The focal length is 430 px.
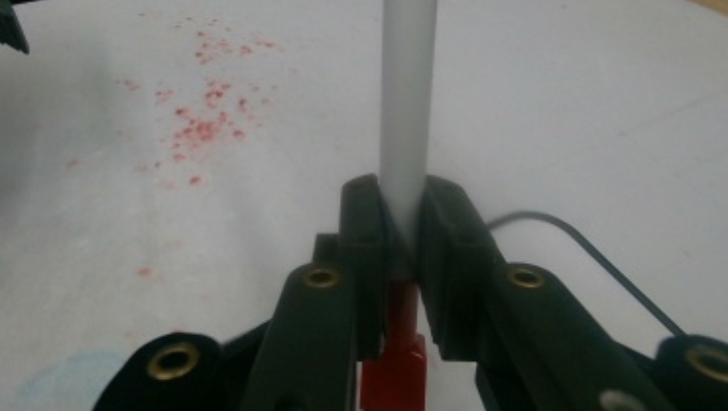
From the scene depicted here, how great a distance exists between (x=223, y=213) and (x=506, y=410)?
0.429ft

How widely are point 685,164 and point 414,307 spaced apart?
16.1cm

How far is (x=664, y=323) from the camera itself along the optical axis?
5.38 inches

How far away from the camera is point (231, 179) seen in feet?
0.588

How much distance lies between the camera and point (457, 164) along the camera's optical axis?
0.185 meters

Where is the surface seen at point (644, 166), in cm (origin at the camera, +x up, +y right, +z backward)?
(1.7, 12.2, -18.5)

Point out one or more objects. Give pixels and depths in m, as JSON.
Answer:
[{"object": "white marker", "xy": [410, 83], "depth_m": 0.085}]

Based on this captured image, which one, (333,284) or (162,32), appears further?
(162,32)

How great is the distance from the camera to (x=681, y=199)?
17.2cm

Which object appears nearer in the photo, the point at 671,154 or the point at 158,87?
the point at 671,154

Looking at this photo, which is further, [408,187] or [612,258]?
[612,258]

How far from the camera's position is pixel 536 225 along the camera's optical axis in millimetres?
160

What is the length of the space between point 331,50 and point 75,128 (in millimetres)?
137

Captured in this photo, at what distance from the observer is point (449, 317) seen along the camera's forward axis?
0.079 metres

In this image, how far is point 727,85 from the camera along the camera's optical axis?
223mm

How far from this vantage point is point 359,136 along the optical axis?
0.197m

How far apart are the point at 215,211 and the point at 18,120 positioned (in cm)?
12.3

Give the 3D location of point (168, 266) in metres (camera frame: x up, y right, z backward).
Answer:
(-0.022, -0.070, -0.152)
